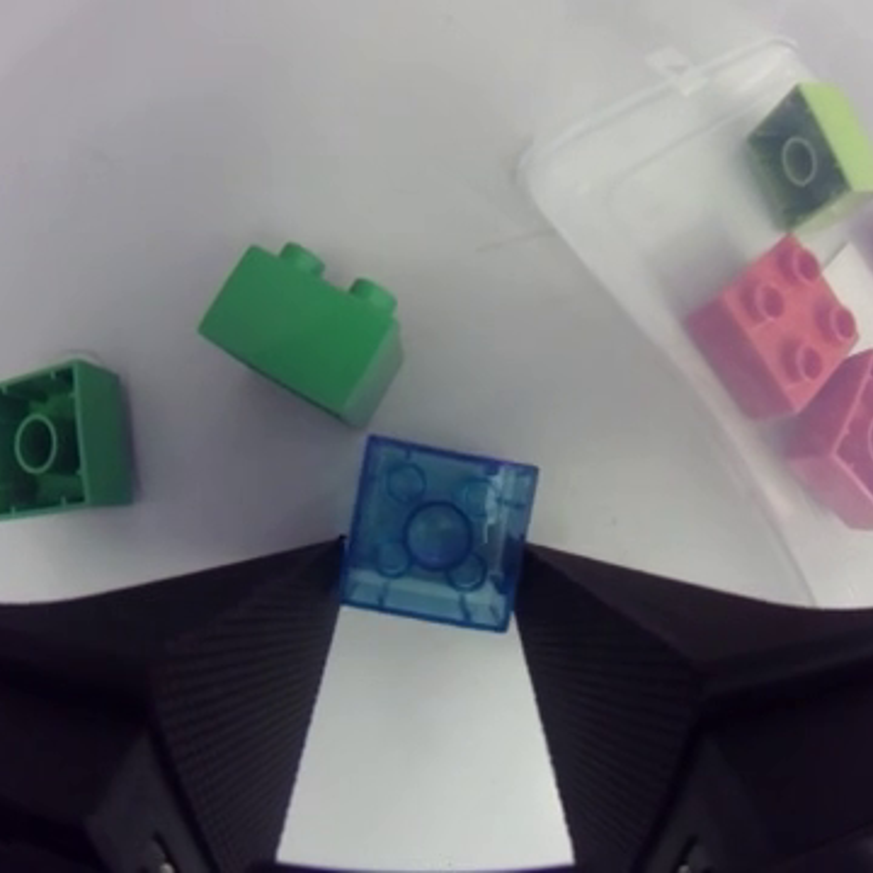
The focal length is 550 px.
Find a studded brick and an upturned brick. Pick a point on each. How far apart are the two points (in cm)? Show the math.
Studded brick: at (306, 328), depth ≈ 9.2 cm
Upturned brick: at (49, 442), depth ≈ 10.5 cm
Difference in the image plane ≈ 7.0 cm
Depth difference = 10.5 - 9.2 = 1.3 cm
Straight-line distance = sqrt(difference in the image plane^2 + depth difference^2) = sqrt(7.0^2 + 1.3^2) = 7.1 cm
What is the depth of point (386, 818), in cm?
10.9
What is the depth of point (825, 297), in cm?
10.4
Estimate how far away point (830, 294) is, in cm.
10.4
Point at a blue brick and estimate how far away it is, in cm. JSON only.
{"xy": [440, 532], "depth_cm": 11.4}
